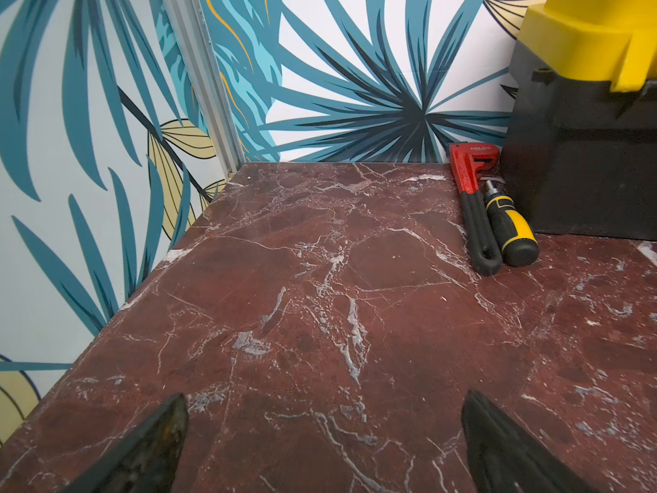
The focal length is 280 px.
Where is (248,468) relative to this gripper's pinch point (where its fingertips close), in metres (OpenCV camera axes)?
(-0.045, 0.072, 0.066)

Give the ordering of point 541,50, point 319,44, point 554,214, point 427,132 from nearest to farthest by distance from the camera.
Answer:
point 541,50
point 554,214
point 319,44
point 427,132

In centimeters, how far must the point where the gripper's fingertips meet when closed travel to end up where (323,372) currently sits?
10.6

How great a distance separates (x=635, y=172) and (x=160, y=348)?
1.308 ft

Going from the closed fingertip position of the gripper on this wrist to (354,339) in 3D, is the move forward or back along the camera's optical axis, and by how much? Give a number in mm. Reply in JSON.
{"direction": "forward", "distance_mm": 116}

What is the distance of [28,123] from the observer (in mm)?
228

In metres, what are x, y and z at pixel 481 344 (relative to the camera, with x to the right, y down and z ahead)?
(0.110, 0.066, 0.201)

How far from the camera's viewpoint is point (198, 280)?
274mm

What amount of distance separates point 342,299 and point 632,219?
0.847 ft

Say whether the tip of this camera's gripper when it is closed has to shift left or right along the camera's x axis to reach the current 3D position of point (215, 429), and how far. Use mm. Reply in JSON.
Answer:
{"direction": "left", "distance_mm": 72}

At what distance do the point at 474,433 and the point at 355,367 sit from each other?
11.5cm

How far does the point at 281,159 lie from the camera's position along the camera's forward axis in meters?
0.487

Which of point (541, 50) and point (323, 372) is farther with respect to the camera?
point (541, 50)

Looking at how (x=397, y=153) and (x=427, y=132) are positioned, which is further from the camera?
(x=397, y=153)

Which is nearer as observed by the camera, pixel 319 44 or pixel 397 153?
pixel 319 44

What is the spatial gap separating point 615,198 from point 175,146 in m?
0.491

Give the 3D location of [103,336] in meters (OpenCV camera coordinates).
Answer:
(-0.196, 0.073, 0.237)

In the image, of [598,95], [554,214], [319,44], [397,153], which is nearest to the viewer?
[598,95]

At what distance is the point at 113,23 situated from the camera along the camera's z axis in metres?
0.291

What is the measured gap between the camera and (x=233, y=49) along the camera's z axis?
0.394 meters

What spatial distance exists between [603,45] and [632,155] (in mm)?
90

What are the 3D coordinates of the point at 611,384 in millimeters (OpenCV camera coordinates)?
(177, 81, 176)

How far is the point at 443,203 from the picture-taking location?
0.325m

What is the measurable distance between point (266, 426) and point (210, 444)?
0.036 metres

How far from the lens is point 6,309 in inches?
8.74

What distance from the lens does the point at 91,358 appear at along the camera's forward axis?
0.223 metres

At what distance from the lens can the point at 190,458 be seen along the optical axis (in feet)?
0.549
